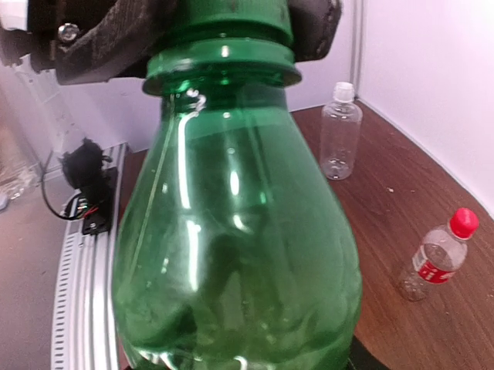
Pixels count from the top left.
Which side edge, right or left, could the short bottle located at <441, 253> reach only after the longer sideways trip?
left
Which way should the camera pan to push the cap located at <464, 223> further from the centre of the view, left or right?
left
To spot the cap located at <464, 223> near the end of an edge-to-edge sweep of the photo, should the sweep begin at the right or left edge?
left
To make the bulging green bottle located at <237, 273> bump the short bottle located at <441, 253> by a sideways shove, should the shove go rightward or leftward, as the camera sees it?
rightward
